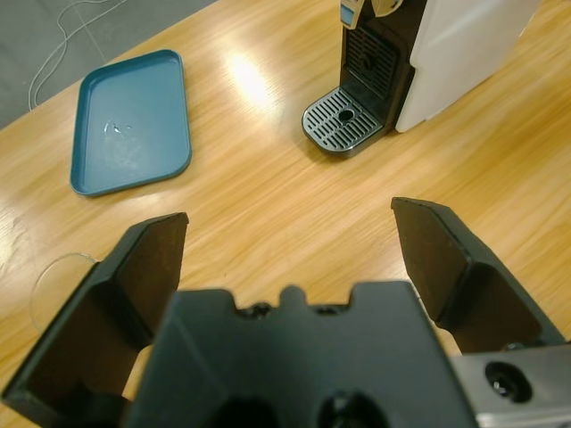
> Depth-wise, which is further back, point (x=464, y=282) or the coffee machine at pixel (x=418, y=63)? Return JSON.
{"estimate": "coffee machine at pixel (x=418, y=63)"}
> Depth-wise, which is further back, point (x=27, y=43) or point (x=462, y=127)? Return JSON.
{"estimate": "point (x=27, y=43)"}
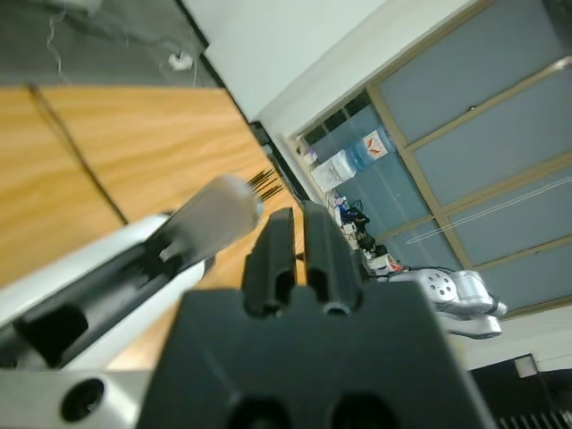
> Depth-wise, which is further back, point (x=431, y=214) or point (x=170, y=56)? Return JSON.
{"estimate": "point (x=431, y=214)"}
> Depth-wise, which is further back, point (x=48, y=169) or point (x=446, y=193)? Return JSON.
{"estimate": "point (x=446, y=193)"}
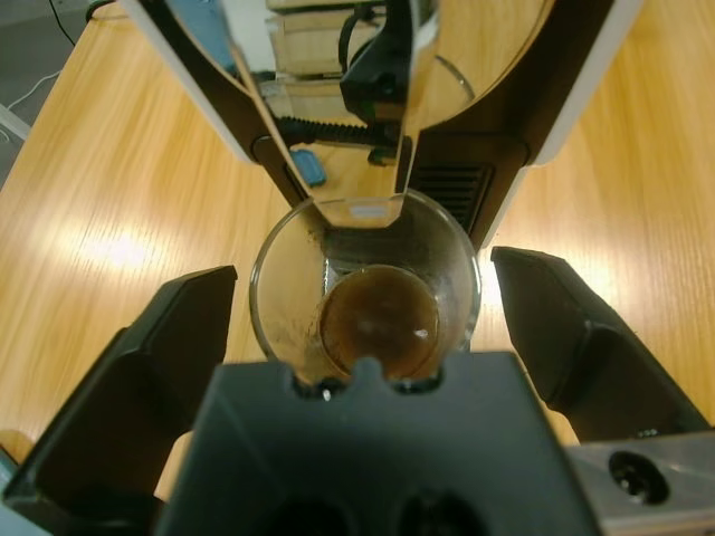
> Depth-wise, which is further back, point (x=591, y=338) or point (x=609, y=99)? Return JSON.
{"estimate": "point (x=609, y=99)"}
